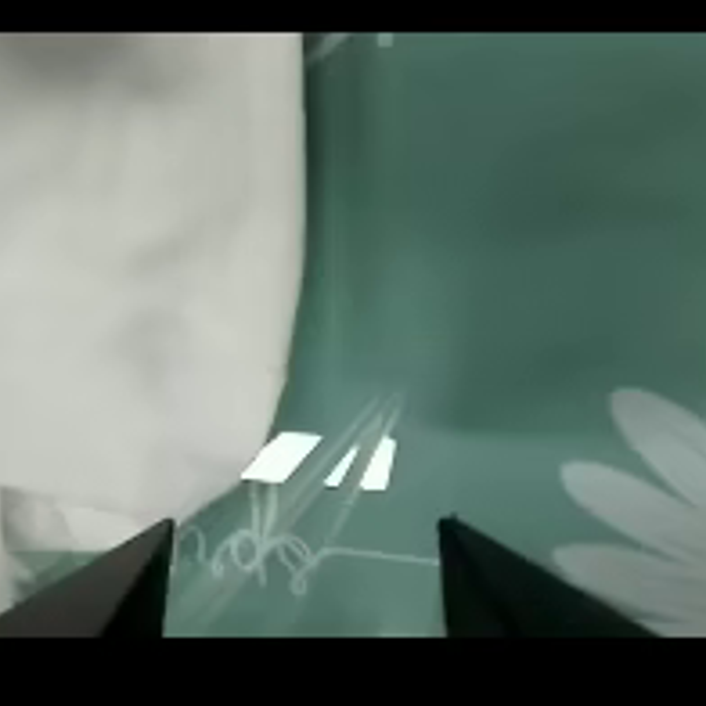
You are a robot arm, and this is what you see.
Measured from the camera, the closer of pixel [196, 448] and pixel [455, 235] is pixel [455, 235].
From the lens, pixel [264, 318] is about 20.0 centimetres away.
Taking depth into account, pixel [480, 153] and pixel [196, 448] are 12.3 centimetres apart.
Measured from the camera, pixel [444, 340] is 18.1 centimetres away.
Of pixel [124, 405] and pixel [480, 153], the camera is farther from pixel [124, 405].
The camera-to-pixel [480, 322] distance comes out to 17.5 centimetres.
